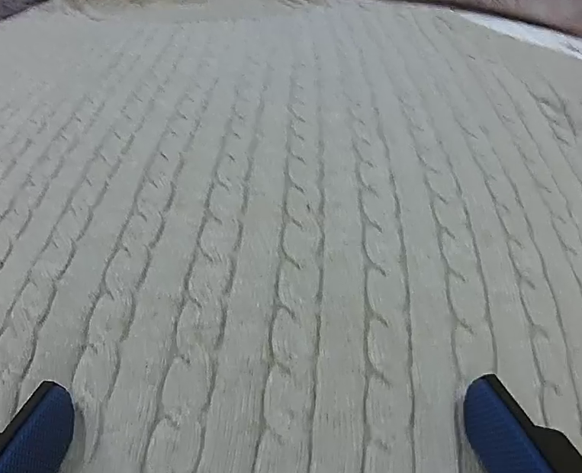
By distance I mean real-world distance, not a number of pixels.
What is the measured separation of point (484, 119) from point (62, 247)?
0.213 metres

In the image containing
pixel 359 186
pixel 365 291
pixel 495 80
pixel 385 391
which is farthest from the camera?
pixel 495 80

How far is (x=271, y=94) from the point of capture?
0.813 feet

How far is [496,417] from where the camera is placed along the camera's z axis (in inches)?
3.83

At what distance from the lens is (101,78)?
10.64 inches

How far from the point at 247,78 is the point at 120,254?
148mm

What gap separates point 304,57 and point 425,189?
5.79 inches

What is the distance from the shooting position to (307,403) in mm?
121

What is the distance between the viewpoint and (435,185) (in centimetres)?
19.0

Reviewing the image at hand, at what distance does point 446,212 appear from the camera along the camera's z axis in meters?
0.178

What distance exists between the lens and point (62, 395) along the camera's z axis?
104mm

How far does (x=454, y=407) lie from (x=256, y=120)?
161mm

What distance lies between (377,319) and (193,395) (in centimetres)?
5.9

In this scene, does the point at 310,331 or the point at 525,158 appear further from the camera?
the point at 525,158

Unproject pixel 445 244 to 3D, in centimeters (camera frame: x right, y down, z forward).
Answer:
(5.6, 0.3, 16.6)

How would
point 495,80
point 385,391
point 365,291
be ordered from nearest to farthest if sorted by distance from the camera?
point 385,391 < point 365,291 < point 495,80

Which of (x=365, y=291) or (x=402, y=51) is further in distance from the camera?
(x=402, y=51)

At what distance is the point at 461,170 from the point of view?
0.200m

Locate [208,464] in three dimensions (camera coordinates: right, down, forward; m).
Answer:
(-0.020, 0.057, 0.108)

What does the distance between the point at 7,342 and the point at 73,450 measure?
0.045 metres

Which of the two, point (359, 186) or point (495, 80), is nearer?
point (359, 186)

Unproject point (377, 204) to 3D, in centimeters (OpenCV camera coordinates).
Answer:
(3.3, -1.3, 18.1)

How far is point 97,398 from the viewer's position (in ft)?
0.387
